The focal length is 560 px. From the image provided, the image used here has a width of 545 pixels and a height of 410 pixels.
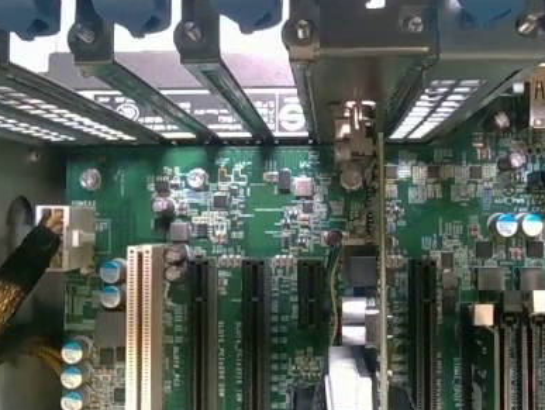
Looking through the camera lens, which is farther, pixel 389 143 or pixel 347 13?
pixel 389 143

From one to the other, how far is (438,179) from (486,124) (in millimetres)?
27

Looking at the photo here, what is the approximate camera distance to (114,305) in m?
0.211

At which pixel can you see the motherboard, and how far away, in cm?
(251,217), 21.3 cm

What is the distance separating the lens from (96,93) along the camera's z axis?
0.137m

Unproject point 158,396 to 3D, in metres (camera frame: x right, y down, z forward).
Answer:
(-0.042, 0.071, 0.208)

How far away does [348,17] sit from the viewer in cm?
10.0

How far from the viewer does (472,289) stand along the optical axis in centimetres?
20.3

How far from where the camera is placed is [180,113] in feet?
0.533

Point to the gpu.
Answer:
[379,274]

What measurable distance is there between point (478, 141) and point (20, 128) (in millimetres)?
158

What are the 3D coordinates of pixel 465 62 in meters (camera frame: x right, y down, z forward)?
(0.036, -0.027, 0.101)

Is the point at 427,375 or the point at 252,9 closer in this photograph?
the point at 252,9

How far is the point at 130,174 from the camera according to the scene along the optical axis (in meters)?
0.218

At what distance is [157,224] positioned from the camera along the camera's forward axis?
0.711 feet

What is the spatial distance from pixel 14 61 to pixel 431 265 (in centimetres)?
15.0

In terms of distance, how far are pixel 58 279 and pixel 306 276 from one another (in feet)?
0.317

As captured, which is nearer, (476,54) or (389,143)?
(476,54)

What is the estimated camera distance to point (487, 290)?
0.654ft
